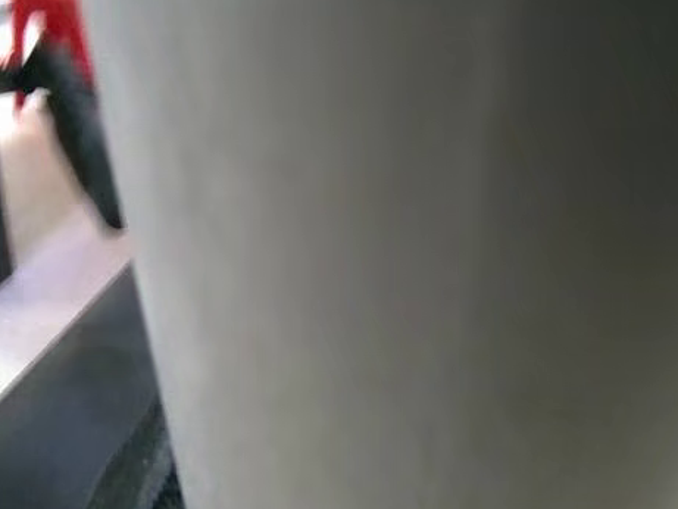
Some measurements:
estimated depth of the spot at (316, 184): 4 centimetres.
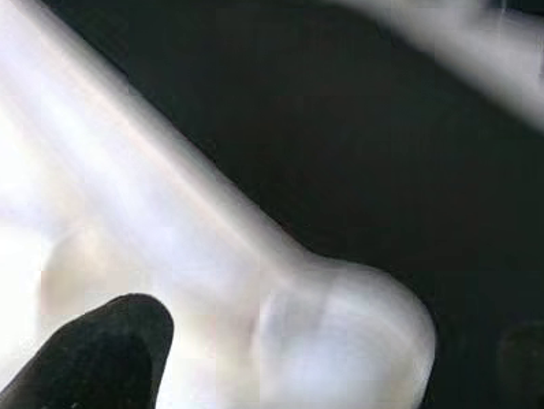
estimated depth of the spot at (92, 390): 7 centimetres.
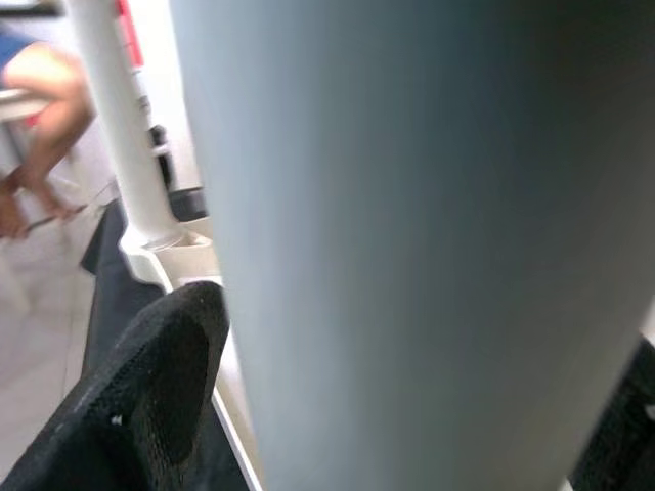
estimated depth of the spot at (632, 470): 6 centimetres.
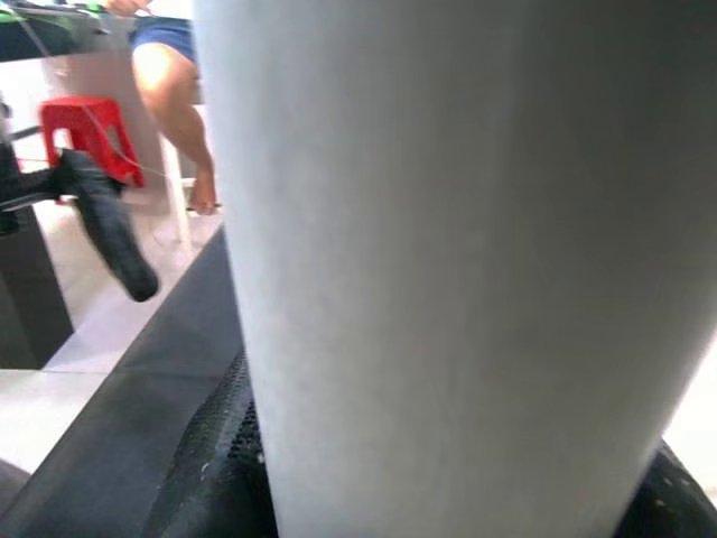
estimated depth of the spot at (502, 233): 4 centimetres.
